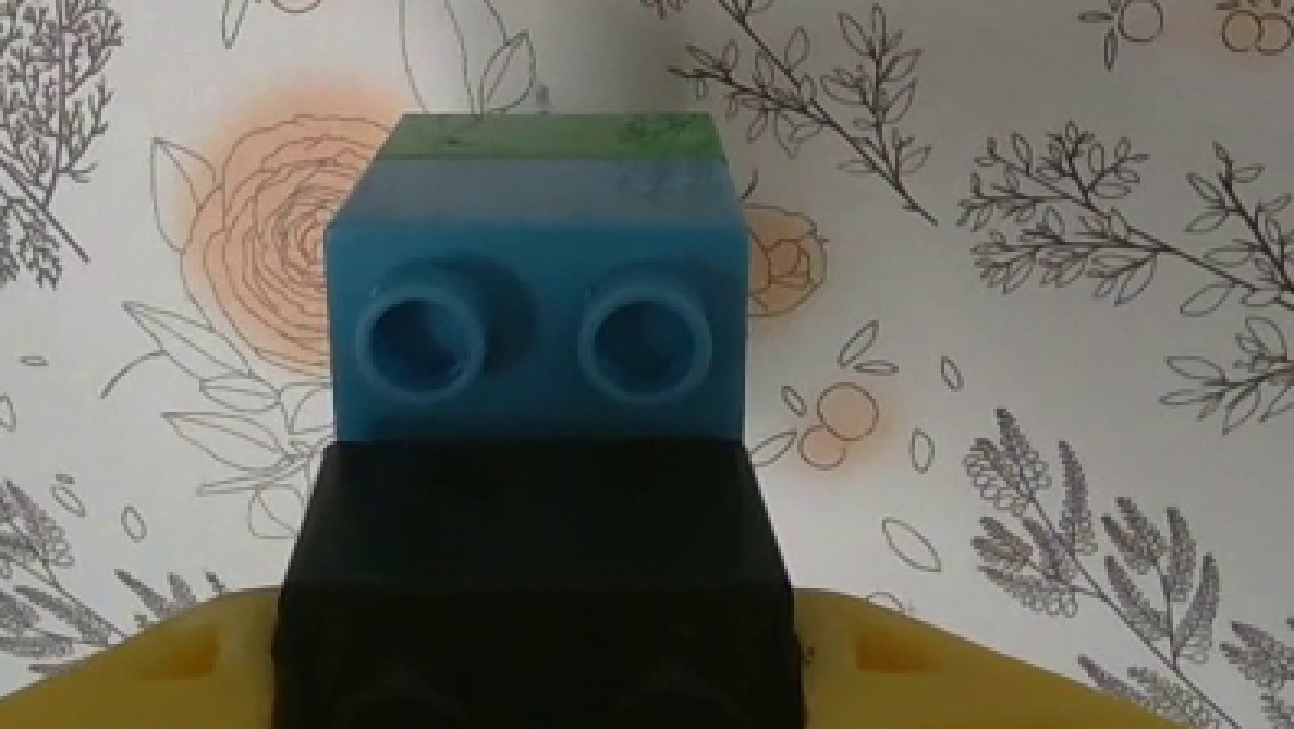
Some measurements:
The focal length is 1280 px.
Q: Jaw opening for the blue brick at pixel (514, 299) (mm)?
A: 30 mm
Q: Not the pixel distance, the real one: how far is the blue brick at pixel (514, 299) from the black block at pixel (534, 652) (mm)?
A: 26 mm
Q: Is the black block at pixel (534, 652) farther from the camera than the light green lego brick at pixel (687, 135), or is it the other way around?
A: The light green lego brick
